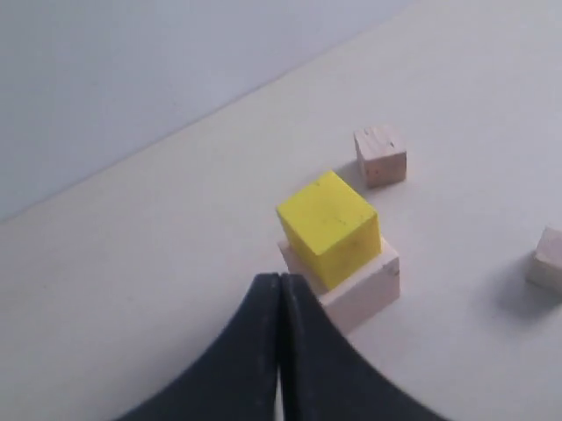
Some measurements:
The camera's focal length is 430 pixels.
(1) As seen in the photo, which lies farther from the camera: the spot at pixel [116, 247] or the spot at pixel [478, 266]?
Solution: the spot at pixel [116, 247]
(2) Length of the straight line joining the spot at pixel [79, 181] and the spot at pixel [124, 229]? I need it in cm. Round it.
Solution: 13 centimetres
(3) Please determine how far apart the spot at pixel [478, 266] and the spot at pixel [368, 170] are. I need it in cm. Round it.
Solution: 15 centimetres
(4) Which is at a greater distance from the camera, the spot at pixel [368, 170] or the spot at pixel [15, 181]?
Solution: the spot at pixel [15, 181]
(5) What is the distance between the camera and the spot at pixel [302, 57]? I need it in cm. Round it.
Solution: 69 centimetres
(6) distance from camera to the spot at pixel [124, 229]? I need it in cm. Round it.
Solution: 56 centimetres
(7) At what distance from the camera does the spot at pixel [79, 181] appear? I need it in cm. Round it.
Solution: 63 centimetres
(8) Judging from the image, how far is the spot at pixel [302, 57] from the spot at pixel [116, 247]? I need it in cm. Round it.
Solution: 40 centimetres
